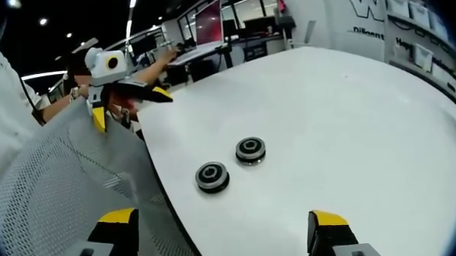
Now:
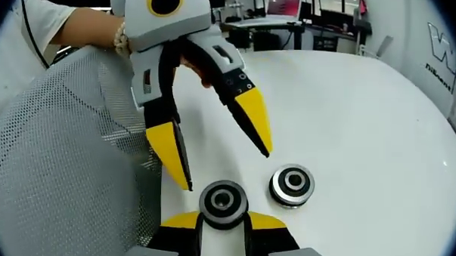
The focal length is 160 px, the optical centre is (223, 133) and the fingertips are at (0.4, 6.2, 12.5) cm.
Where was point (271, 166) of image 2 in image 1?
[233, 147]
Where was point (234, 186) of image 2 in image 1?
[214, 163]
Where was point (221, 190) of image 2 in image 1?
[207, 167]
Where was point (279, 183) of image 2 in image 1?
[241, 150]
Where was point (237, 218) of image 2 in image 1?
[223, 178]
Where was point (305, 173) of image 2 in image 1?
[255, 139]
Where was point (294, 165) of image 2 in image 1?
[247, 138]
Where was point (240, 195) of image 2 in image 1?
[220, 166]
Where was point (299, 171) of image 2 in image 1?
[251, 139]
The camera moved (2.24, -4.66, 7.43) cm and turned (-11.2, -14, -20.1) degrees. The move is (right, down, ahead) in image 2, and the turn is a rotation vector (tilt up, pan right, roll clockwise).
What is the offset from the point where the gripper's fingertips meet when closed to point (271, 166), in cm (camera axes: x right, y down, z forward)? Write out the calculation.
In image 1: (233, 147)
Lens distortion: small
Without the rotation = (233, 147) rotated by (11.2, 14, 20.1) degrees = (273, 126)
Disparity in y = 126 - 166 = -40 px
Pixels from centre = 126 - 133 = -7 px
Depth = (focal length × move down - pixels from centre × move ahead) / disparity = (160 × (-4.66) - (-7) × 7.43) / (-40) = (-745.6 - (-52.01)) / (-40) = -693.59 / (-40) = 17.3 cm
Right of the camera ≈ 5.4 cm
Down from the camera ≈ 3.8 cm
From the fingertips = (right, down, depth) - fingertips = (5.4, 3.8, 17.3) - (0.4, 6.2, 12.5) = (5.0, -2.4, 4.8) cm
If I closed now, would that point be between the fingertips? no
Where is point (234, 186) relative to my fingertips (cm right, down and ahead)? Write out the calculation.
In image 1: (214, 163)
Lens distortion: small
Without the rotation = (214, 163) rotated by (11.2, 14, 20.1) degrees = (248, 134)
Disparity in y = 134 - 186 = -52 px
Pixels from centre = 134 - 133 = 1 px
Depth = (focal length × move down - pixels from centre × move ahead) / disparity = (160 × (-4.66) - 1 × 7.43) / (-52) = (-745.6 - 7.43) / (-52) = -753.03 / (-52) = 14.5 cm
Right of the camera ≈ 1.0 cm
Down from the camera ≈ 5.0 cm
From the fingertips = (right, down, depth) - fingertips = (1.0, 5.0, 14.5) - (0.4, 6.2, 12.5) = (0.6, -1.2, 2.0) cm
If I closed now, would that point be between the fingertips? no
